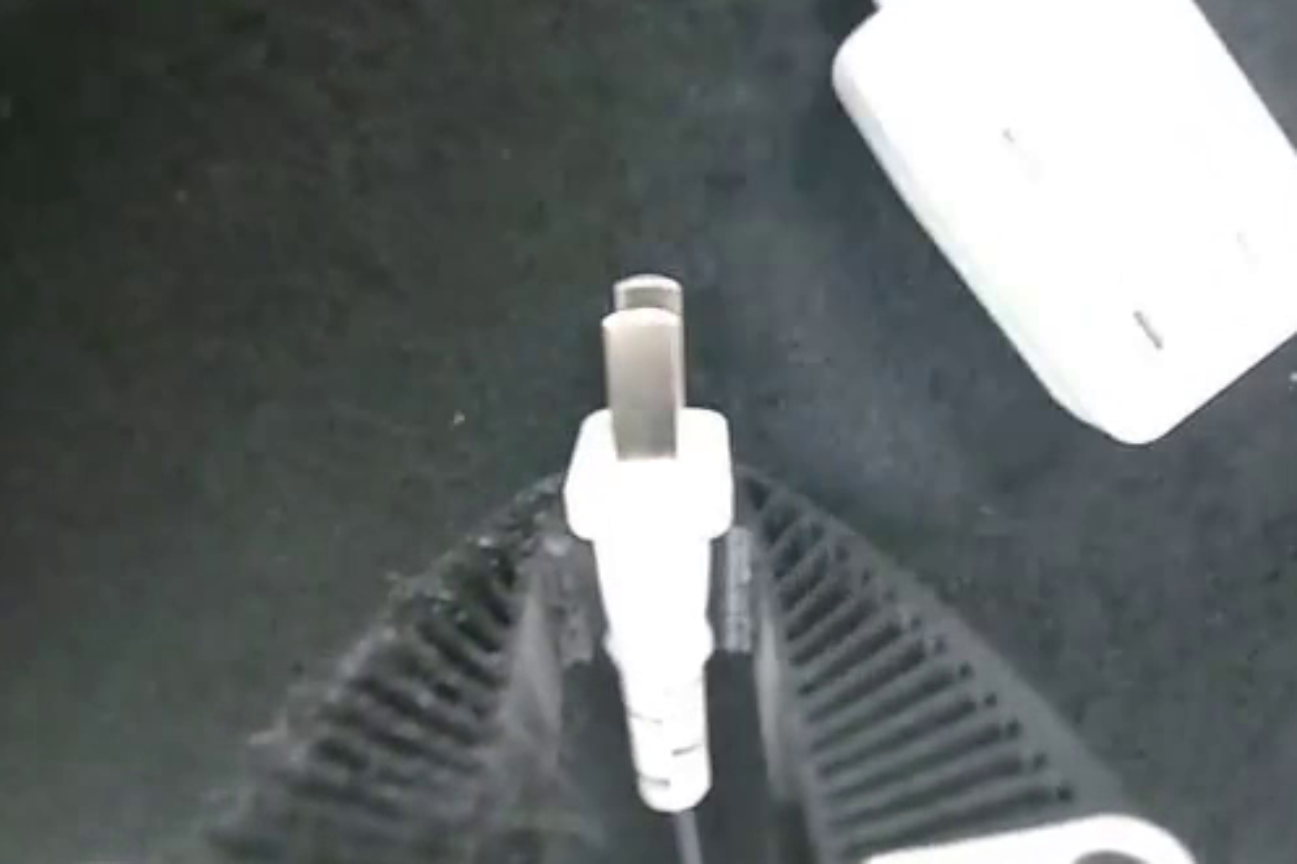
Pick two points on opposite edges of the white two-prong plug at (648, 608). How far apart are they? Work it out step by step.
Physical size ~ 5.7 cm
Edge pixels: (648, 277), (648, 802)
Size in the image = 802 - 277 = 525 px
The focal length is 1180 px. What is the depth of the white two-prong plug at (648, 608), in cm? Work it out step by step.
Distance from the camera = focal length * physical size / size in the image = 1180 * 5.7 / 525 = 12.8 cm
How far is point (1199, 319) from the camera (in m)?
0.119
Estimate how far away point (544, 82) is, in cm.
12.5
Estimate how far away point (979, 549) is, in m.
0.142
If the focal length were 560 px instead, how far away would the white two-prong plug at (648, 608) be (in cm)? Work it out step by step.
Distance from the camera = focal length * physical size / size in the image = 560 * 5.7 / 525 = 6.1 cm
